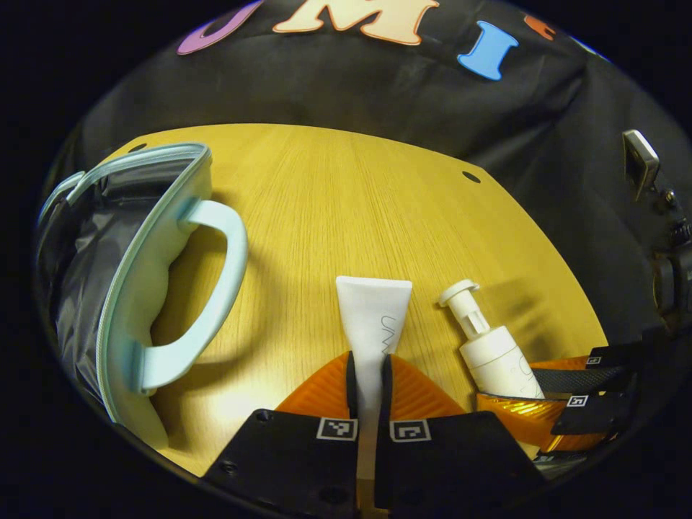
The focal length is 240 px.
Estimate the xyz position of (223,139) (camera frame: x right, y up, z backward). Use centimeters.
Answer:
(-27.6, 29.1, -38.6)

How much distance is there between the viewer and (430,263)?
0.821 feet

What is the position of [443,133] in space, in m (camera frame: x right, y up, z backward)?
(0.269, 0.420, -0.533)

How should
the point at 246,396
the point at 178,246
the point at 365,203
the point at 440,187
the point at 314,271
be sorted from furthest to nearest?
the point at 440,187 → the point at 365,203 → the point at 314,271 → the point at 178,246 → the point at 246,396

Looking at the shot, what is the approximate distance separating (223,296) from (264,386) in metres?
0.076

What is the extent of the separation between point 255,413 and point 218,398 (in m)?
0.082

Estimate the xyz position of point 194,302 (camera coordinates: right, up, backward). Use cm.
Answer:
(-12.4, -3.8, -15.5)

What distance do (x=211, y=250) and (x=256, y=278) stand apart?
5.8 centimetres

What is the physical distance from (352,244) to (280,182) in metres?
0.156

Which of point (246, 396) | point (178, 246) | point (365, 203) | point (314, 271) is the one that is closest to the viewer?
point (246, 396)

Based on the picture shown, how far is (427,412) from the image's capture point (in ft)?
0.233

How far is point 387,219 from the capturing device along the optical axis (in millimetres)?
291

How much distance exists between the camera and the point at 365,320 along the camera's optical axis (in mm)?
149

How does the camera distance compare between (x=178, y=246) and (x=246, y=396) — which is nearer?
(x=246, y=396)

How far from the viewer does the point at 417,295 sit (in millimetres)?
213

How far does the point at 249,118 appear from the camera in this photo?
466mm

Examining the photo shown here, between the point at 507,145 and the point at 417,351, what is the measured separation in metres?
0.751

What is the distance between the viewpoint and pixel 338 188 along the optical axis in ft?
1.048

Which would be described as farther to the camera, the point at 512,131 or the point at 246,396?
the point at 512,131

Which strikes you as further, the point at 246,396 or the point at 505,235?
the point at 505,235

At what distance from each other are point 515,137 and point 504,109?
0.116m

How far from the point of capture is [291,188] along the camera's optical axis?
0.294 metres

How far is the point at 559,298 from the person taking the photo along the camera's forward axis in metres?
0.254
